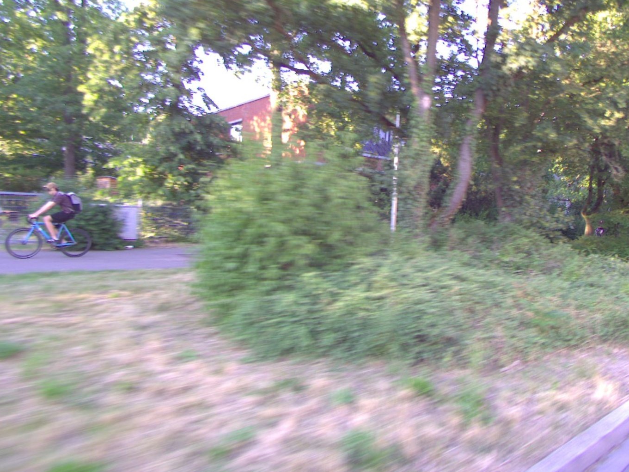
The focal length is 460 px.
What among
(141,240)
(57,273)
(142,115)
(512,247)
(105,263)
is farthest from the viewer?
(142,115)

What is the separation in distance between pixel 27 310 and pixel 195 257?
2140mm

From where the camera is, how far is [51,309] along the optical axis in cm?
580

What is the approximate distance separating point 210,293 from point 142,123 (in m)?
14.1

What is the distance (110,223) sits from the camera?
45.4 feet

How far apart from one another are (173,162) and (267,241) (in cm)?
1259

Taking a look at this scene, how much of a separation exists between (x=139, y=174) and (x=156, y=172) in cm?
61

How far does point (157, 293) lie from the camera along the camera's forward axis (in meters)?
7.08

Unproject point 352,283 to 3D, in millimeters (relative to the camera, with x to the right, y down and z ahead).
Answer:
(417, 488, 4954)

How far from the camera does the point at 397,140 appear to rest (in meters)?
9.18

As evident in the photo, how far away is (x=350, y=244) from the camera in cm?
582

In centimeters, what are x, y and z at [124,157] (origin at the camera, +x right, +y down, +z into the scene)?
(-694, -278, 1756)

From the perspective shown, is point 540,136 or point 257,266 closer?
point 257,266

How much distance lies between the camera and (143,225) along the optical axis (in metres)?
16.6

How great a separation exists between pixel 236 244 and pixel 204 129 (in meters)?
13.1

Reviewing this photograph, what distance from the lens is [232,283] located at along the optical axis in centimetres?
539

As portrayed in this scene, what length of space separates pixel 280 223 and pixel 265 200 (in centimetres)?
38

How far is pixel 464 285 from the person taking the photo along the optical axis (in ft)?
16.7

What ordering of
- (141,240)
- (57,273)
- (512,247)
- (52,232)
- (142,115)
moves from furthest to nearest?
(142,115) → (141,240) → (52,232) → (57,273) → (512,247)

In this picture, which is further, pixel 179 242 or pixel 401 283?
pixel 179 242

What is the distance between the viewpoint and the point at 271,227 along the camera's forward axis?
504 cm

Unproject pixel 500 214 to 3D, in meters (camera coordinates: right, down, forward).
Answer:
(4.29, -0.46, 10.20)
